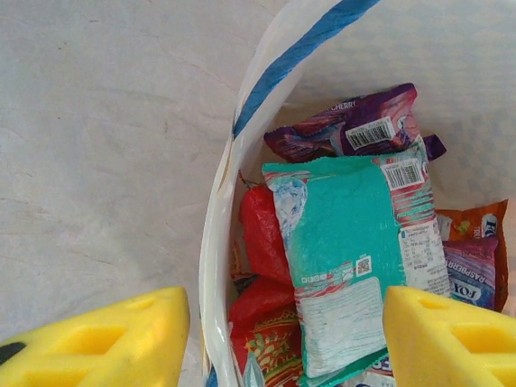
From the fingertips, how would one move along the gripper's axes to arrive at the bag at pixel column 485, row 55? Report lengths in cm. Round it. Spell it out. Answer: right by eleven centimetres / up by four centimetres / forward by fourteen centimetres
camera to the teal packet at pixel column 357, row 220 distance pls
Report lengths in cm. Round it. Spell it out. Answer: twenty-three centimetres
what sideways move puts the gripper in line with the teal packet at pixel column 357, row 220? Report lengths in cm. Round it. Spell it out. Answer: right by five centimetres
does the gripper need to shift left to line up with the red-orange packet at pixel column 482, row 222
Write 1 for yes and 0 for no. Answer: 0
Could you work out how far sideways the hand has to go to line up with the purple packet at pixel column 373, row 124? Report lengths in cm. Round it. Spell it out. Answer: right by seven centimetres
